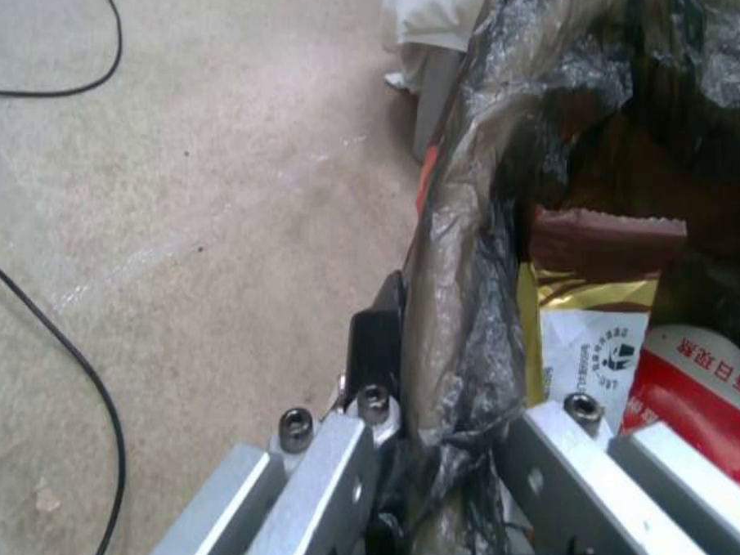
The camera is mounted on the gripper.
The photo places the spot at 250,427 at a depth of 45 centimeters.
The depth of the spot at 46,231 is 55 centimeters.
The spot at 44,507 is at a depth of 38 centimeters.
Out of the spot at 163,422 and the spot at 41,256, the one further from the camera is the spot at 41,256.
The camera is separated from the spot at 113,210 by 59 centimeters.
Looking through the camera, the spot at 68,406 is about 43 centimeters away.
